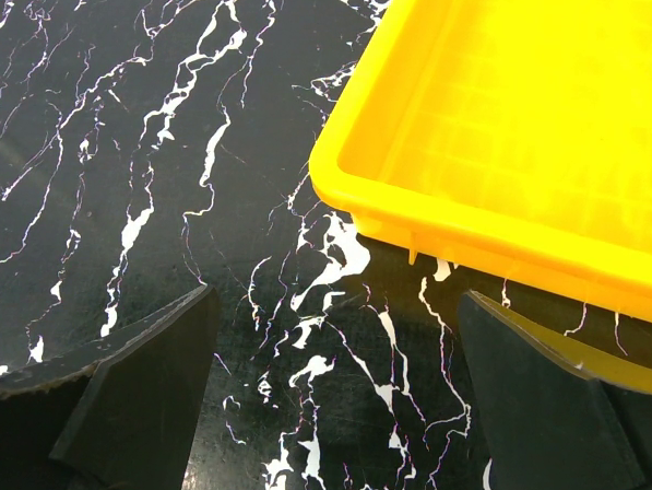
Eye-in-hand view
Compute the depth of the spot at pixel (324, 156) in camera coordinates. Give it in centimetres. 17.9 centimetres
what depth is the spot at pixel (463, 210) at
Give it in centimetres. 15.8 centimetres
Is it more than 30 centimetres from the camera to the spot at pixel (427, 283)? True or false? false
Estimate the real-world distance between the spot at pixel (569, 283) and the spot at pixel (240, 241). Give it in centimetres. 16.5 centimetres
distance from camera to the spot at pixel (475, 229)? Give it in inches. 6.0 inches
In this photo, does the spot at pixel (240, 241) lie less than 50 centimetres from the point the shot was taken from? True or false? true
